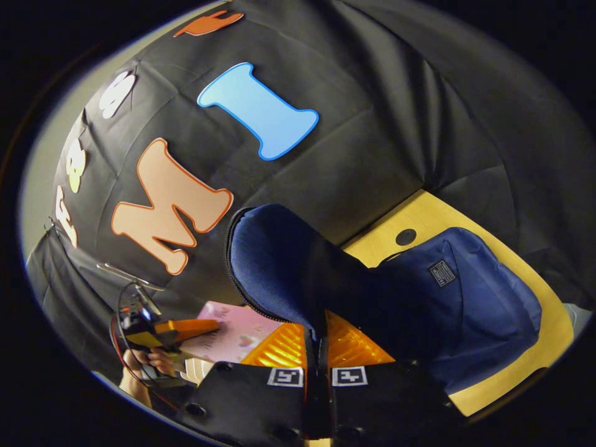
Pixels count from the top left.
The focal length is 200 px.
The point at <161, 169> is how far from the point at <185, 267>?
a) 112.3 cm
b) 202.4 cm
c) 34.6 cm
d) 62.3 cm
c
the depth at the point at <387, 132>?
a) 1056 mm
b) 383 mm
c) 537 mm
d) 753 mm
b
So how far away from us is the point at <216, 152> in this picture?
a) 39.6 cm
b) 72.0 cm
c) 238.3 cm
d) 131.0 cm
a
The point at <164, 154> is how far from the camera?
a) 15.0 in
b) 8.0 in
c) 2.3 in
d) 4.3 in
a
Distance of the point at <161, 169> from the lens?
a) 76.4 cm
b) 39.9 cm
b
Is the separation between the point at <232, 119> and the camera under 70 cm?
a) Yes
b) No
a
